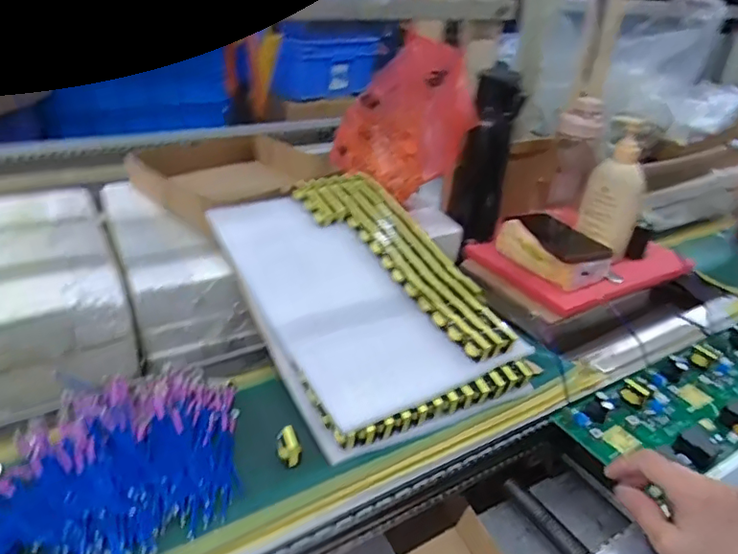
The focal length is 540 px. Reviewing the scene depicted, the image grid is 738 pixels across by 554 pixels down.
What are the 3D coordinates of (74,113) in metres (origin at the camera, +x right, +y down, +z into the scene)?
(-0.950, -0.527, 1.749)

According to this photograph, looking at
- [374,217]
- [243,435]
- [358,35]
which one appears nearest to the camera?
[243,435]

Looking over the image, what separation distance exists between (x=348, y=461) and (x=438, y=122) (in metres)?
0.529

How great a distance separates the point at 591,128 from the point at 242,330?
61.1cm

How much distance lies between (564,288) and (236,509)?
496 mm

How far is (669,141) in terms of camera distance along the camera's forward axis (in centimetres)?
105.6

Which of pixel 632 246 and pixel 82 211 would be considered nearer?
pixel 82 211

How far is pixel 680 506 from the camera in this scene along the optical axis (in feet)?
1.336

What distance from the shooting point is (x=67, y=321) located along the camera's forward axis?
549 millimetres

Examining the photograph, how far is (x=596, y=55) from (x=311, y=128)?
646 millimetres

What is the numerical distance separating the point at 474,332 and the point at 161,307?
14.10 inches

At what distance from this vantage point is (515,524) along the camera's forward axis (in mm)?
567

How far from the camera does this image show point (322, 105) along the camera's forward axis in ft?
6.398

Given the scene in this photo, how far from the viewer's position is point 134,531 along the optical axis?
38.5 centimetres

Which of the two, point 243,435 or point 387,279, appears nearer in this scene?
point 243,435

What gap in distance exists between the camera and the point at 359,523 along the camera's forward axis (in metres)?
0.443

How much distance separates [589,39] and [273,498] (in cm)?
82.0

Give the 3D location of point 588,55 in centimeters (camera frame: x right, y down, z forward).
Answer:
(35.4, -35.9, 87.7)

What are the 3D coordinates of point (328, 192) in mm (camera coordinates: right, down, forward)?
(-52, -108, 692)

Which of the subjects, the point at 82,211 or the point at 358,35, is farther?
the point at 358,35

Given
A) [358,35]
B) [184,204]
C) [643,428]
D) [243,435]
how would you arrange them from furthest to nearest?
[358,35], [184,204], [643,428], [243,435]

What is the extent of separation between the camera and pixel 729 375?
638mm

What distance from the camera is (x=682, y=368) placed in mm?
620
